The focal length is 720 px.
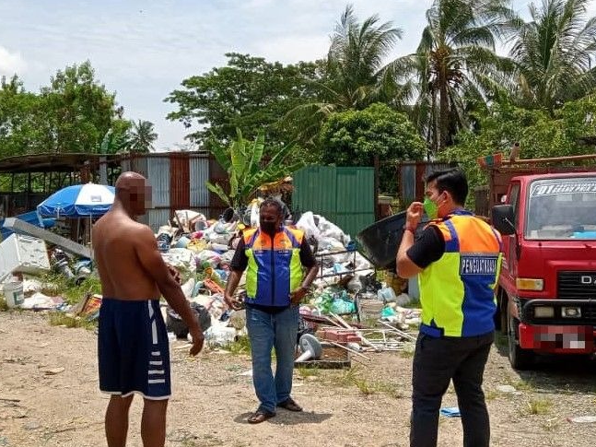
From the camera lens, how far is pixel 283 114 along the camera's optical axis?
3249 cm

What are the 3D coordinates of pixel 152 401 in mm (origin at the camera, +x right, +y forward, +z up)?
(-752, 3713, -918)

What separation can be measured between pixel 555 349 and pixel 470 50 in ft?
68.4

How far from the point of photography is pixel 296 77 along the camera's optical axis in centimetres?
3515

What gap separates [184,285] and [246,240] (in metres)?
6.01

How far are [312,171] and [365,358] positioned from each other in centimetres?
984

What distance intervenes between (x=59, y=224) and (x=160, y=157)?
347 cm

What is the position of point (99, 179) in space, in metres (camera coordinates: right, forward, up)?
(-5.54, 20.08, 1.24)

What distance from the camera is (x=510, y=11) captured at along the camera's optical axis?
85.2 feet

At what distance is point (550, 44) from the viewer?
25.1m

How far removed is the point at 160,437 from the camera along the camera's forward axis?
3.73 metres

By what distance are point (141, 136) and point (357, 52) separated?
3289cm

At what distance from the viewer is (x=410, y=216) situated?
3812mm

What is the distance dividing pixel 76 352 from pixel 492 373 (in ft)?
14.5

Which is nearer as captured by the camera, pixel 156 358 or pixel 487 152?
pixel 156 358

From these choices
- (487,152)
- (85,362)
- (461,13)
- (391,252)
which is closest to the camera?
(85,362)

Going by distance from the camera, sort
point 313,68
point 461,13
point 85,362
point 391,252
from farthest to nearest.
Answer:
point 313,68 > point 461,13 > point 391,252 > point 85,362

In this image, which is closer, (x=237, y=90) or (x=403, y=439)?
(x=403, y=439)

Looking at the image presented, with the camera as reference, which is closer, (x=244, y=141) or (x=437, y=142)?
(x=244, y=141)

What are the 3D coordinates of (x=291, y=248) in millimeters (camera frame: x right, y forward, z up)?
(-50, 5462, -187)

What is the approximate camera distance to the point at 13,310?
11.1 metres

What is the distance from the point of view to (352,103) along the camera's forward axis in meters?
27.6

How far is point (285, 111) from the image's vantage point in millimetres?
32336
